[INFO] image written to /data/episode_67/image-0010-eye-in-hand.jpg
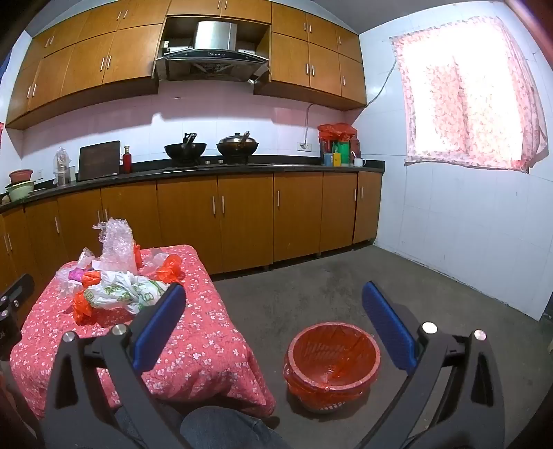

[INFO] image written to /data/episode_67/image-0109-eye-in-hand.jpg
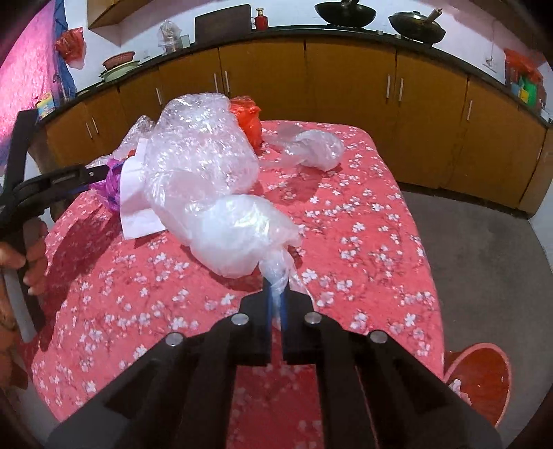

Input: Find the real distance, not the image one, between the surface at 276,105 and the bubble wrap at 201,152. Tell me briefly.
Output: 83 cm or so.
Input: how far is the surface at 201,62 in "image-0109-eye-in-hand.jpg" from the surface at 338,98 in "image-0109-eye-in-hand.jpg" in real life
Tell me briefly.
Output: Around 66 cm.
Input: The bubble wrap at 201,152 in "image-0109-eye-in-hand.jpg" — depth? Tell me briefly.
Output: It's about 17 cm away.
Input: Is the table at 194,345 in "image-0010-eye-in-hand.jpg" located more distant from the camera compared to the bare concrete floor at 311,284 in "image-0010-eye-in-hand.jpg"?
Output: No
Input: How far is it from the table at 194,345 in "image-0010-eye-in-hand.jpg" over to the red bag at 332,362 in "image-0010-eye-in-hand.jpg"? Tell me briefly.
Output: The distance is about 56 cm.
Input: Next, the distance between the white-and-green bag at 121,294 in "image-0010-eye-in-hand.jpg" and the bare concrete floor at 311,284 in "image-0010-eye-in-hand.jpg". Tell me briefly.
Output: Best guess: 125 cm.
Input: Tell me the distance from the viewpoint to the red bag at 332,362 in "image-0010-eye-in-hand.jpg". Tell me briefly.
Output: It's 63 cm away.
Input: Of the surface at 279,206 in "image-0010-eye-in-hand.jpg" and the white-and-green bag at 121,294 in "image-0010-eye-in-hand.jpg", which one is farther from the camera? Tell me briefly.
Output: The surface at 279,206 in "image-0010-eye-in-hand.jpg", by depth.
